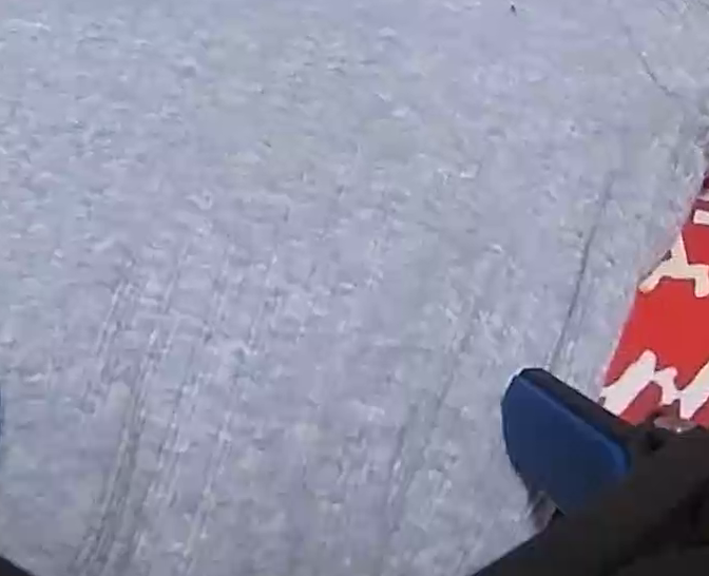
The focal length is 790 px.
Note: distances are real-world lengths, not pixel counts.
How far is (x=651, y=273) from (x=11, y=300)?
15.6cm

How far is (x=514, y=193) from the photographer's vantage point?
0.648ft

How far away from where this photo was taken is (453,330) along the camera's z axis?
172mm

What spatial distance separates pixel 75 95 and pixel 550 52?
0.479ft

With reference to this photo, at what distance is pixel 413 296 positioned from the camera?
177mm

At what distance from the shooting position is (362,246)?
0.601ft

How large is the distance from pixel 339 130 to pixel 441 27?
6.0 centimetres

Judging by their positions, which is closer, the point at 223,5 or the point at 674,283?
the point at 674,283

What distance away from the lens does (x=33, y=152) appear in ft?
0.630

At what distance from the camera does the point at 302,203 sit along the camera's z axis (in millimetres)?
189

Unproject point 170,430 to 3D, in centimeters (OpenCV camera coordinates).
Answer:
(-3.6, 2.9, 15.2)

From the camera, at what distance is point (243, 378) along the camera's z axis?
161 mm

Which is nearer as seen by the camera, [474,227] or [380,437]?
[380,437]

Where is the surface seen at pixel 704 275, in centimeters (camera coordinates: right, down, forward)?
(9.3, -0.1, 19.3)

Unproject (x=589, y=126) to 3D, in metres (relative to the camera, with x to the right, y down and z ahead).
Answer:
(0.068, -0.045, 0.216)

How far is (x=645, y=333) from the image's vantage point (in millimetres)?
181

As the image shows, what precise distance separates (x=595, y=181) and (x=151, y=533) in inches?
5.54

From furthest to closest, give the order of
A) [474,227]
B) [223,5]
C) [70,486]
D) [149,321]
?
[223,5] > [474,227] > [149,321] > [70,486]

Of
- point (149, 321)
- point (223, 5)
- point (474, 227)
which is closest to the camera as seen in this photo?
point (149, 321)

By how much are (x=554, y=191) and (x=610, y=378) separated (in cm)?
5.3

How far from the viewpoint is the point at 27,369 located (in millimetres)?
156

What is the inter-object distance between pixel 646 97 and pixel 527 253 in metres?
0.083

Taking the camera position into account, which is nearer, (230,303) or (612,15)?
(230,303)
